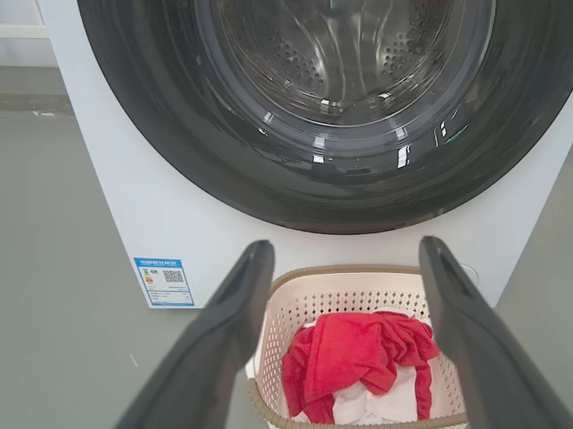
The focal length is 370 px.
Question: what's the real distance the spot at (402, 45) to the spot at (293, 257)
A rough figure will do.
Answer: Just about 35 cm.

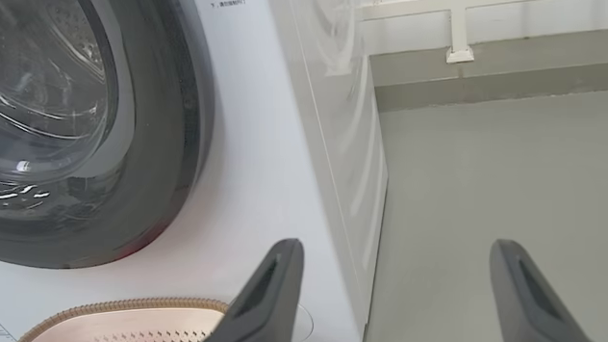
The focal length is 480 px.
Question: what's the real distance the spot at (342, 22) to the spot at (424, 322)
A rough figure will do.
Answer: Just about 43 cm.

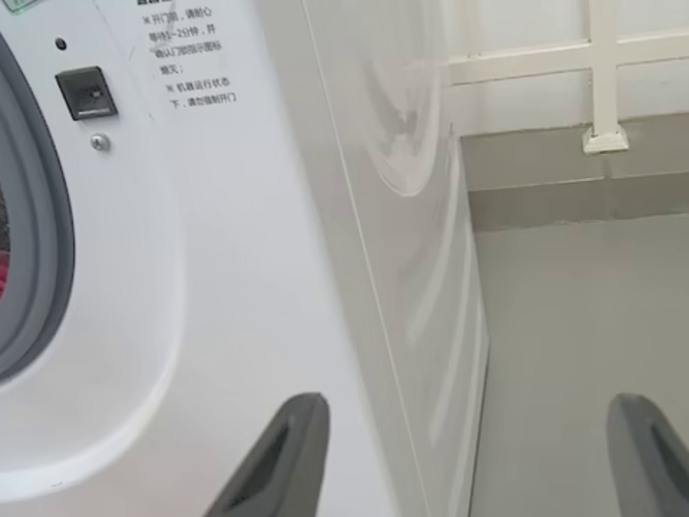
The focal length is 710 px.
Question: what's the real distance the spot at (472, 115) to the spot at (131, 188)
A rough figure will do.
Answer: Just about 103 cm.

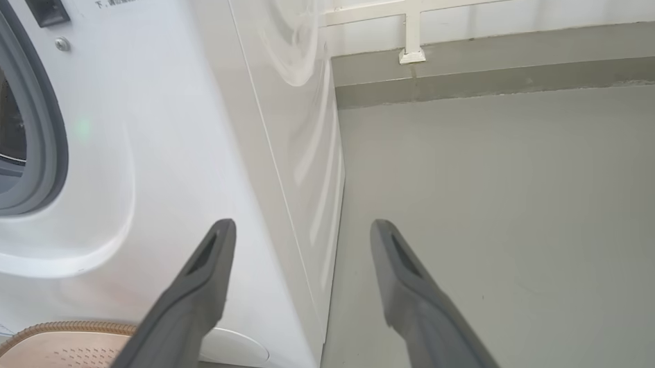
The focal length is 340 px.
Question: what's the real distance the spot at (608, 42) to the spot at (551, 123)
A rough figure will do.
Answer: Just about 35 cm.

